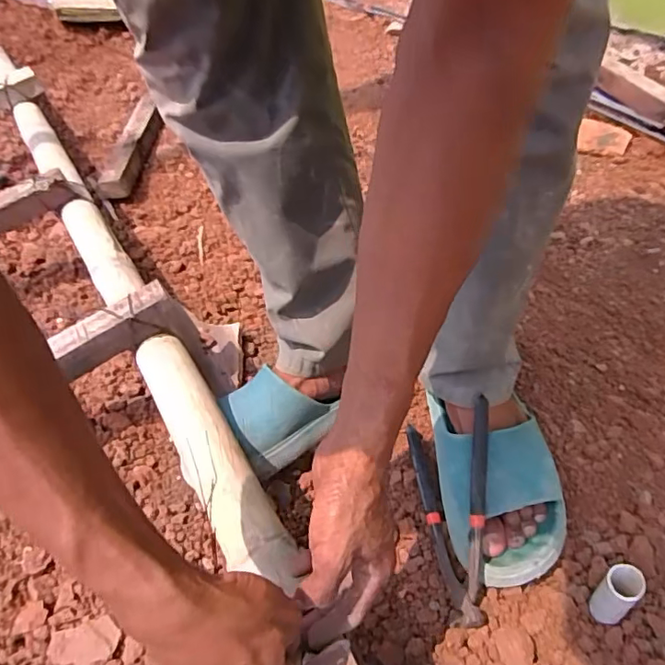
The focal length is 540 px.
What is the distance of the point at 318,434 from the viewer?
642 mm

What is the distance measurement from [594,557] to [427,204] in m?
0.431

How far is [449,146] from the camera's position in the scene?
0.939 feet

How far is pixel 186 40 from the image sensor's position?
1.469ft

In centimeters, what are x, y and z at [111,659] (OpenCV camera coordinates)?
(-21.0, 31.9, 52.4)

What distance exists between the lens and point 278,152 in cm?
51.0

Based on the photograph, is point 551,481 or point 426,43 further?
point 551,481

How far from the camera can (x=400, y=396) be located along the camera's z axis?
339 mm

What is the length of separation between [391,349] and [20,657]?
0.513 m

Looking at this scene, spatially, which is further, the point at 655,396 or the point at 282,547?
the point at 655,396

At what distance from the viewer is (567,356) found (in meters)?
0.707

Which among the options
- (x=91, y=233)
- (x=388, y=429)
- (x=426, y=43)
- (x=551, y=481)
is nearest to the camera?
(x=426, y=43)

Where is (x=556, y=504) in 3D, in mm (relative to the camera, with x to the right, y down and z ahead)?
(233, 178, 521)

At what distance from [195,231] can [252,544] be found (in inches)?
26.88

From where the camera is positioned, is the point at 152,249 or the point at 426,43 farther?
the point at 152,249

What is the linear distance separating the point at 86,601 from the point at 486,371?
1.580ft

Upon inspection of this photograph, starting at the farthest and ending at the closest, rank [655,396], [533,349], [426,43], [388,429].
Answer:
[533,349], [655,396], [388,429], [426,43]

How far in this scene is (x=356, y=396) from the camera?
35.2cm

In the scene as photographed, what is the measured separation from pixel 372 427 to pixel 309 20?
369mm

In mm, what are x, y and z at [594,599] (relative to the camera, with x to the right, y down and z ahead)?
(256, 260, 479)

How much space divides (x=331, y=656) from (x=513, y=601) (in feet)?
0.760

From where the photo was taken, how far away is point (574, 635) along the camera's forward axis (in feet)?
1.507

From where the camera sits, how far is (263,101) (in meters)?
0.500
